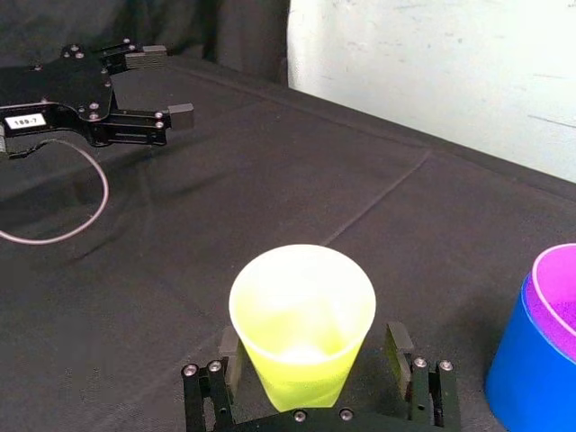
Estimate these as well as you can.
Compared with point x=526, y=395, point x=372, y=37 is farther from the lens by 55.3cm.
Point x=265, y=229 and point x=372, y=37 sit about 58.3cm from each other.
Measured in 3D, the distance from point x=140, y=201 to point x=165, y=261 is 9.4cm.
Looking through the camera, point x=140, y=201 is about 35.0cm away.
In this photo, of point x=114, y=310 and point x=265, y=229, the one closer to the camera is point x=114, y=310.
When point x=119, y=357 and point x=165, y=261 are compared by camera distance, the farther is point x=165, y=261.
